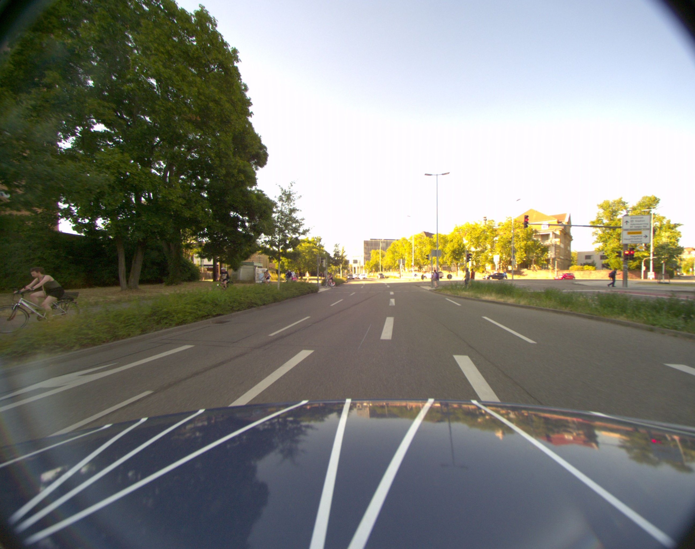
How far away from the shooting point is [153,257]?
74.6 feet

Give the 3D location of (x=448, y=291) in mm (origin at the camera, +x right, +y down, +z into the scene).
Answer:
(7068, 1012, 17380)

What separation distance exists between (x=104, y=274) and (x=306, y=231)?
757 inches

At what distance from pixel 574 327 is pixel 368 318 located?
244 inches

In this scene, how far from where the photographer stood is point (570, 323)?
292 inches

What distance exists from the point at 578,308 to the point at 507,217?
77.0m

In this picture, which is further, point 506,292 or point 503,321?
point 506,292

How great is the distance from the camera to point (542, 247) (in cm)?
7036

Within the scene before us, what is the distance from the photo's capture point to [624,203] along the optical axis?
6766 cm

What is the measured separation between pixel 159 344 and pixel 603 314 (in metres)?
12.9

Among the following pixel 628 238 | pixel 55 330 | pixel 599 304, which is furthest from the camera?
pixel 628 238

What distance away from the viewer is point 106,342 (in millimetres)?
5512

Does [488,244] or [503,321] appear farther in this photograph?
[488,244]

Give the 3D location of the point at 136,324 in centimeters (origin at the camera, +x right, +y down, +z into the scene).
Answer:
(-567, 126, 653)

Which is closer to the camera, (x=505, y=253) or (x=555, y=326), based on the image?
(x=555, y=326)

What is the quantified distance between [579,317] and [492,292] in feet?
27.2

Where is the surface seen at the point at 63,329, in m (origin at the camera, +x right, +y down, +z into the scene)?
(-6.83, 1.24, 5.84)

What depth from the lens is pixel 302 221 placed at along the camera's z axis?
1426 centimetres

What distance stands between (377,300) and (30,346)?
13.4m

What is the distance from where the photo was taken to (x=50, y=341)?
16.1 ft

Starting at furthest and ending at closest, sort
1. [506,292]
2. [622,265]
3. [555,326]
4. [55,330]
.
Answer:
1. [622,265]
2. [506,292]
3. [555,326]
4. [55,330]

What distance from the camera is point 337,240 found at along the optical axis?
3402 centimetres

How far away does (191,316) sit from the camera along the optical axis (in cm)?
778
